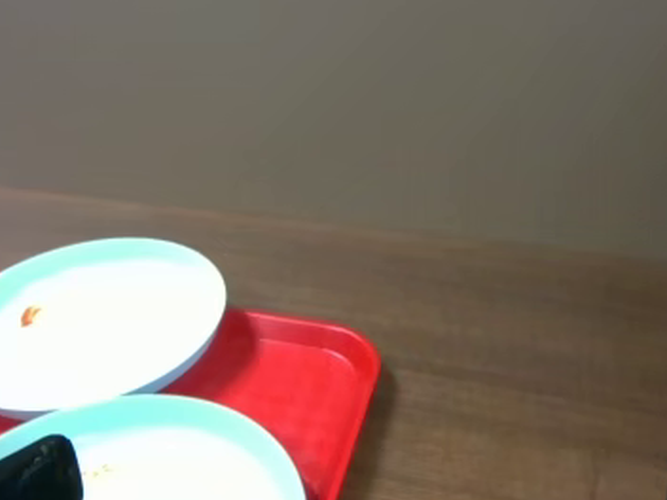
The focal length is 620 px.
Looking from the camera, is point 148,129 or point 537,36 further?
point 148,129

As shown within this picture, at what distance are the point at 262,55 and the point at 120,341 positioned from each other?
0.298m

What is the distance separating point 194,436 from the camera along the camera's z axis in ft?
1.125

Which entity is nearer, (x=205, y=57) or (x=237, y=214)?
(x=205, y=57)

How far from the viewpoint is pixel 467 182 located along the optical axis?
583 mm

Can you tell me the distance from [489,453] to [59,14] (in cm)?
57.1

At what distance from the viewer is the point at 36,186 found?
72.3 cm

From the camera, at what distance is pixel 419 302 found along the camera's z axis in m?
0.499

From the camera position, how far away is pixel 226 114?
62.0 cm

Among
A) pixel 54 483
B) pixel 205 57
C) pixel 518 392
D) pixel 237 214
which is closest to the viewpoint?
pixel 54 483

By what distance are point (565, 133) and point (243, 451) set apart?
0.391m

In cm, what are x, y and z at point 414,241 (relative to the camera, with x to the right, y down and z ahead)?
(8.0, -0.9, 60.5)

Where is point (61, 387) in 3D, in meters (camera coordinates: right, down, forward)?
(-0.169, 0.086, 0.396)

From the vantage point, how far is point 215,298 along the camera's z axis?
43.7 cm

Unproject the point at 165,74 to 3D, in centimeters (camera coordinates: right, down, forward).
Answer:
(-16.5, -17.4, 61.8)

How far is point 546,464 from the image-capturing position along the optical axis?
0.339 metres

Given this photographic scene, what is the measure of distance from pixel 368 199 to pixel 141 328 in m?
0.264

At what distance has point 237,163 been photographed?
0.641 meters

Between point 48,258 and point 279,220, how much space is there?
233 mm

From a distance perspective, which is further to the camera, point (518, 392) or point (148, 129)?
point (148, 129)

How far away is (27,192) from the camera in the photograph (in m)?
0.719

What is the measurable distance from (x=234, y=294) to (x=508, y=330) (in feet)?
0.728

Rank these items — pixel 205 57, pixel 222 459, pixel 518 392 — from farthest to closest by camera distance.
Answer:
pixel 205 57, pixel 518 392, pixel 222 459
